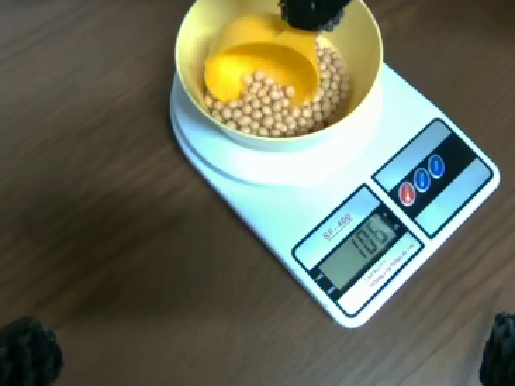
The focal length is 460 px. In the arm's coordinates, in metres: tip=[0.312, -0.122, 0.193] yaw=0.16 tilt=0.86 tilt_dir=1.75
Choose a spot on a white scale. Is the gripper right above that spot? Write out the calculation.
White scale: pixel (352, 204)
Spot straight below the gripper: (276, 370)
Gap right in the image ≈ 0.048 m
Gap up in the image ≈ 0.099 m
Image right, in the arm's axes = (cos(yaw), sin(yaw)) = (cos(0.16), sin(0.16)) = (0.987, 0.159)
Image up, in the arm's axes = (-sin(yaw), cos(yaw)) = (-0.159, 0.987)
Move = gap right * image right + gap up * image up = 0.048 * (0.987, 0.159) + 0.099 * (-0.159, 0.987) = (0.032, 0.105) m
Target = tip + move = (0.312, -0.122) + (0.032, 0.105) = (0.344, -0.017) m
Distance to move = sqrt(0.032^2 + 0.105^2) = 0.110 m
Lined up (within 0.02 m)? 0.110 >= 0.02, so no
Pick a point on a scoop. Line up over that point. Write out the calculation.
Scoop: pixel (259, 44)
Spot straight below the gripper: (276, 370)
Gap right in the image ≈ -0.008 m
Gap up in the image ≈ 0.155 m
Image right, in the arm's axes = (cos(yaw), sin(yaw)) = (cos(0.16), sin(0.16)) = (0.987, 0.159)
Image up, in the arm's axes = (-sin(yaw), cos(yaw)) = (-0.159, 0.987)
Move = gap right * image right + gap up * image up = -0.008 * (0.987, 0.159) + 0.155 * (-0.159, 0.987) = (-0.033, 0.152) m
Target = tip + move = (0.312, -0.122) + (-0.033, 0.152) = (0.279, 0.030) m
Distance to move = sqrt((-0.033)^2 + 0.152^2) = 0.156 m
Lined up before moving (within 0.02 m)? 0.156 >= 0.02, so no
